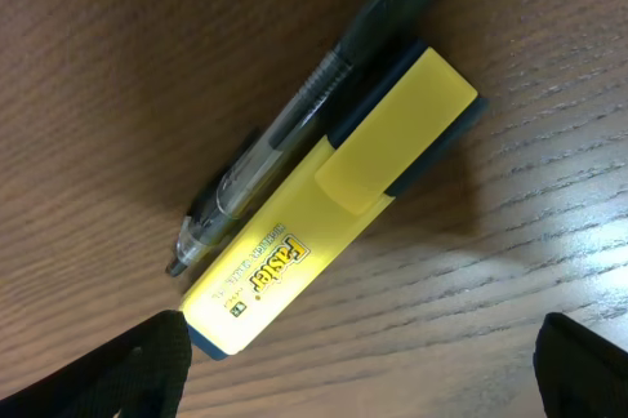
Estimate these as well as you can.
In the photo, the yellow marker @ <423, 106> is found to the right of the gripper.
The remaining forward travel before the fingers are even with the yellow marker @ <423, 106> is 0.023 m.
